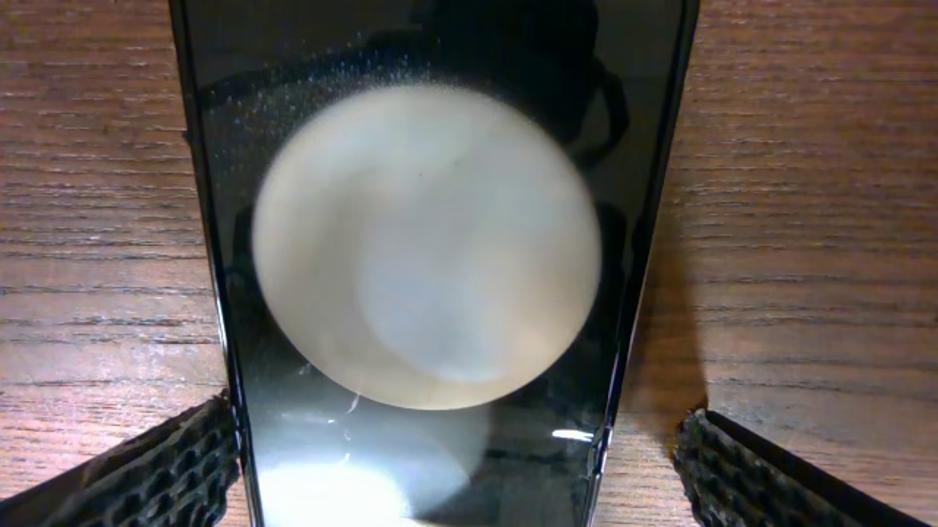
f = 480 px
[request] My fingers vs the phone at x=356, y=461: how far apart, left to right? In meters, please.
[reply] left by 0.023
